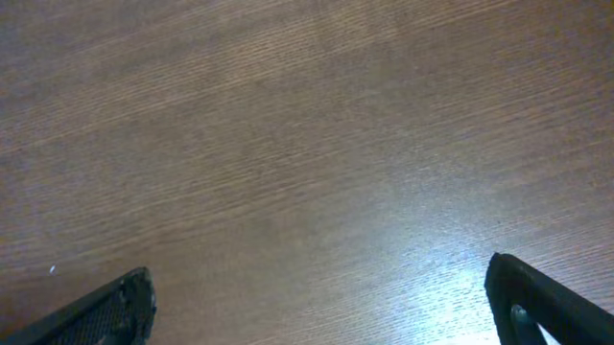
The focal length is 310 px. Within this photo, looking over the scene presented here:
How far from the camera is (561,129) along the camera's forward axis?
0.248 meters

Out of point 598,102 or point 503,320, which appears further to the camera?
point 598,102

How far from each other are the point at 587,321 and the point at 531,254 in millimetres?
243

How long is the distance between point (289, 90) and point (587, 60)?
0.783ft

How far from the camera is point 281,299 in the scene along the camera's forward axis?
0.825ft

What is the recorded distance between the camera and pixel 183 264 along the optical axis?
0.817 feet

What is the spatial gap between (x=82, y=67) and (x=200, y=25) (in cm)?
9.8

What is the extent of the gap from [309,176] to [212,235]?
0.296 ft

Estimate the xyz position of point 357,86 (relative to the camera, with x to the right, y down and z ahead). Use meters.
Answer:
(0.042, -0.066, 0.244)

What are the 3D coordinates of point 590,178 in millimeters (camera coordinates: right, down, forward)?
(233, 6, 250)

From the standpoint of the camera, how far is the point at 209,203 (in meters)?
0.247

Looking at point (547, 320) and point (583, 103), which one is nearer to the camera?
point (547, 320)

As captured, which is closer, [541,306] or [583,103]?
[541,306]

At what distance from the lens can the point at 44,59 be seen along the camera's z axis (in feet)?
0.788

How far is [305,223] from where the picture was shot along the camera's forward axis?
0.249m

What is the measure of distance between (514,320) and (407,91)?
200 mm

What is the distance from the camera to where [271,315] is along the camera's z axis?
25.2cm

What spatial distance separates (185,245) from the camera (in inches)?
9.78

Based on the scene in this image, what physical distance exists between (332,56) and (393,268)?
17.7cm

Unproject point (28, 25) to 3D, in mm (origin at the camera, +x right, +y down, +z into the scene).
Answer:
(-213, -113, 239)

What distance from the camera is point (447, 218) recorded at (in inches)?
9.85
